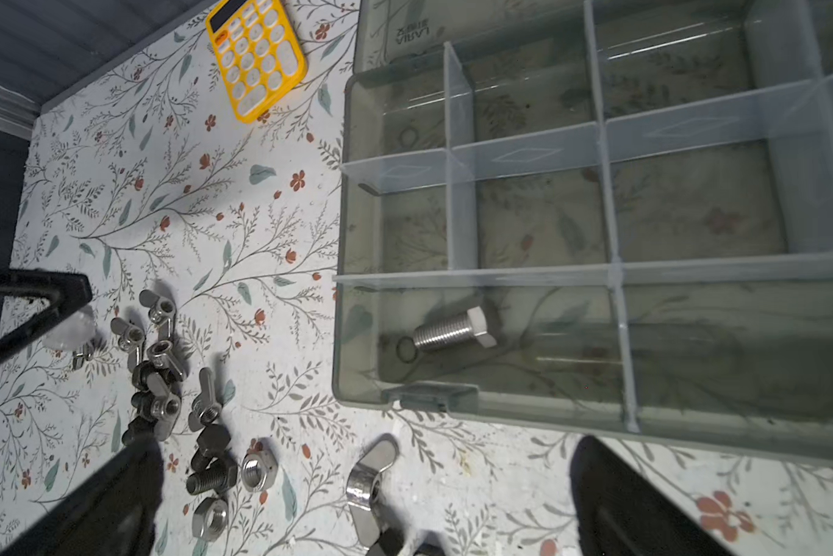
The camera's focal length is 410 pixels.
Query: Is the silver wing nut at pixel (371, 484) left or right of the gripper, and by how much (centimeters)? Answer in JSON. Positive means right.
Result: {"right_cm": 0.5}
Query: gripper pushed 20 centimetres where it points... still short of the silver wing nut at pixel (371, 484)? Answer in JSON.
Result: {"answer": false}
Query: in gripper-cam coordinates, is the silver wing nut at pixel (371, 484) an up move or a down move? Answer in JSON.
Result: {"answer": "down"}
